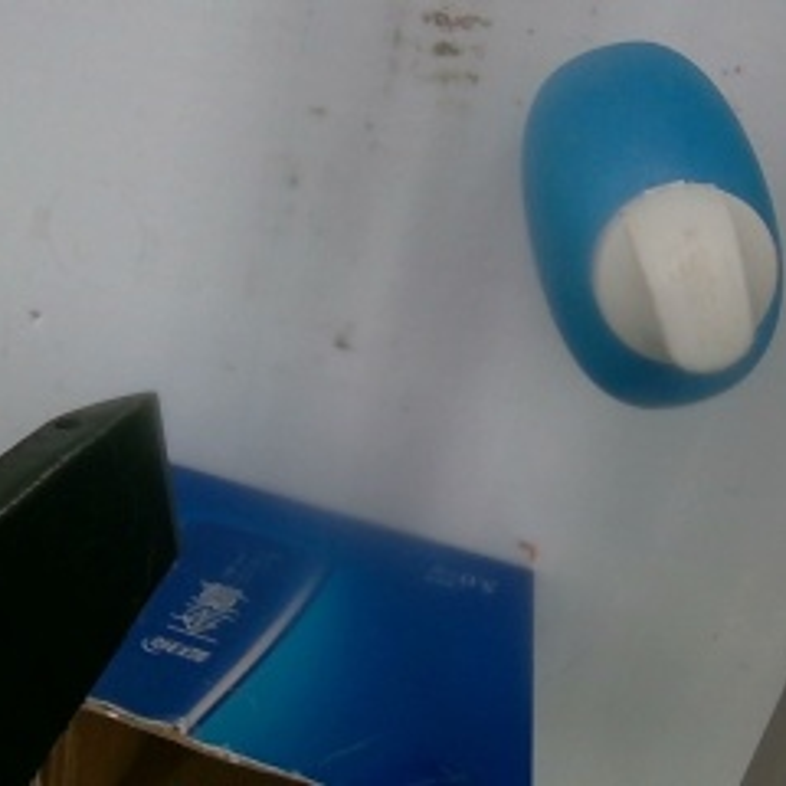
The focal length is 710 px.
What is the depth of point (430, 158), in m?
0.31
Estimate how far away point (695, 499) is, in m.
0.34
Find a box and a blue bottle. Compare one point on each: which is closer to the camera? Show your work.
Box: at (319, 663), depth: about 25.0 cm
Blue bottle: at (650, 204), depth: about 12.9 cm
Compare the depths: 12.9 < 25.0
Closer to the camera: blue bottle
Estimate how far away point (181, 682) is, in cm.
22.5
